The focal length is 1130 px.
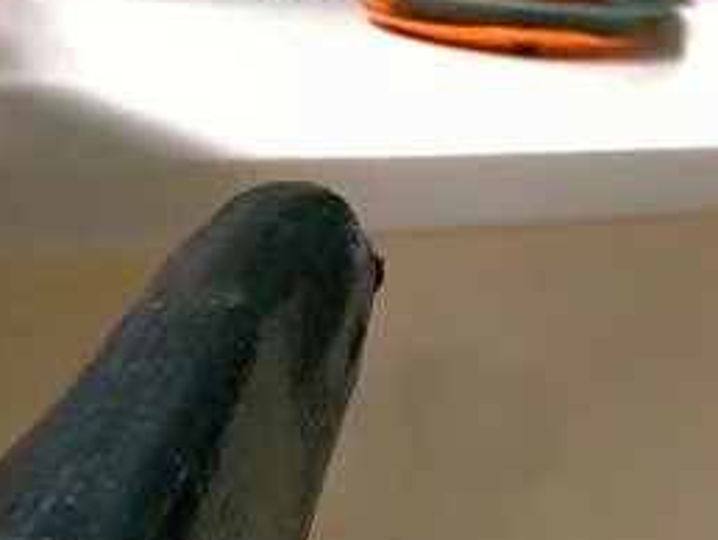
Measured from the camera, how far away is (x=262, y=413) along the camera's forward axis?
76 millimetres

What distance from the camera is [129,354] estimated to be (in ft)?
0.240

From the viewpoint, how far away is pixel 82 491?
0.210ft

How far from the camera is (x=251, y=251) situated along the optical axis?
0.086 m

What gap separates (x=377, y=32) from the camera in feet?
2.696

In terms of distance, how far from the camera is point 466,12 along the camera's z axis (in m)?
0.779

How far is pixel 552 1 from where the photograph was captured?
0.775 m
